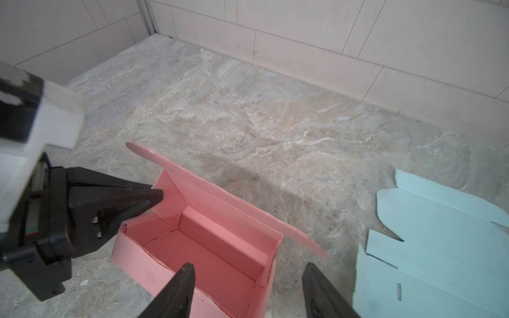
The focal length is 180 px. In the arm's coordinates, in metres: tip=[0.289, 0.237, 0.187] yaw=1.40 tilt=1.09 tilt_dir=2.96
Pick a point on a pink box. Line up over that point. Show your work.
Pink box: pixel (220, 261)
Spot straight below the gripper: (242, 295)
Offset right in the image: about -0.030 m
Offset up in the image: about 0.036 m
Image right, in the arm's axes = (cos(yaw), sin(yaw)) = (cos(1.40), sin(1.40)) = (0.170, 0.985)
Image up, in the arm's axes = (-sin(yaw), cos(yaw)) = (-0.985, 0.170)
Move = offset right * image right + offset up * image up = -0.030 * (0.170, 0.985) + 0.036 * (-0.985, 0.170) = (-0.041, -0.023) m
New position = tip + move = (0.289, 0.237) + (-0.041, -0.023) = (0.248, 0.214) m
Distance to move = sqrt((-0.041)^2 + (-0.023)^2) = 0.047 m
Lined up to begin with (within 0.02 m)? 0.047 >= 0.02, so no
